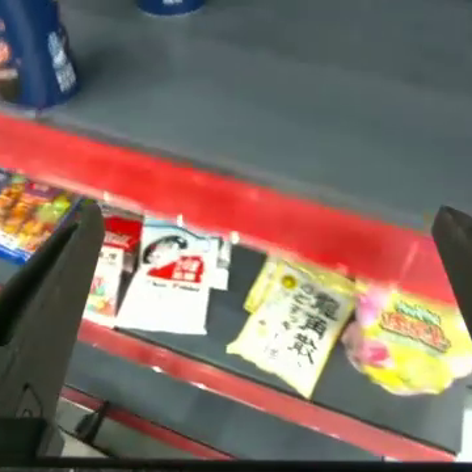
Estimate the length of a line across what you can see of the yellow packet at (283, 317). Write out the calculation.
Actual size: about 15.0 cm
Edges: (247, 299), (335, 342)
Size in the image = sqrt((335 - 247)^2 + (342 - 299)^2) = 98 px
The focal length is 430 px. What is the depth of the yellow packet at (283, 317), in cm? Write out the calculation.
Distance from the camera = focal length * actual size / size in the image = 430 * 15.0 / 98 = 65.8 cm
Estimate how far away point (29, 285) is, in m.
0.092
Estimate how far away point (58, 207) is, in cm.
75.7
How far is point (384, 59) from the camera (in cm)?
35.5
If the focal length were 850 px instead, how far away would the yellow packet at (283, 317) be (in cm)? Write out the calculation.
Distance from the camera = focal length * actual size / size in the image = 850 * 15.0 / 98 = 130.1 cm
